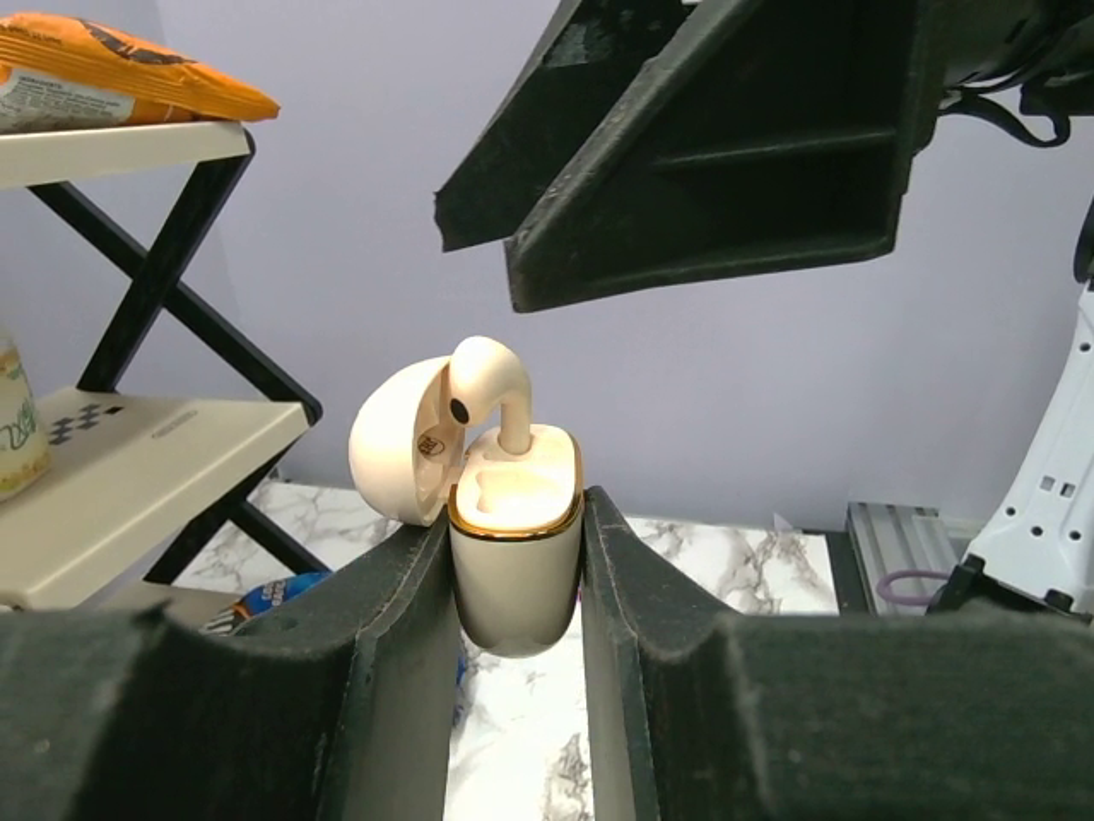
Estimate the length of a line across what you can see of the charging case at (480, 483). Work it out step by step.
Actual span ≈ 5.0 cm
Edge pixels: (397, 375), (573, 606)
Span in the image = √((573 - 397)² + (606 - 375)²) = 290 px
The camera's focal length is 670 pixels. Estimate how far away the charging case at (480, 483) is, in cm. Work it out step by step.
Depth = focal length × actual span / span in the image = 670 × 5.0 / 290 = 11.6 cm
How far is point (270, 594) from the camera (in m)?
0.541
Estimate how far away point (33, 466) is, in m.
0.435
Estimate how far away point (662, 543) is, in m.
0.719
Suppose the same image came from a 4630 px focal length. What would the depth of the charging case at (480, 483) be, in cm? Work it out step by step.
Depth = focal length × actual span / span in the image = 4630 × 5.0 / 290 = 79.8 cm
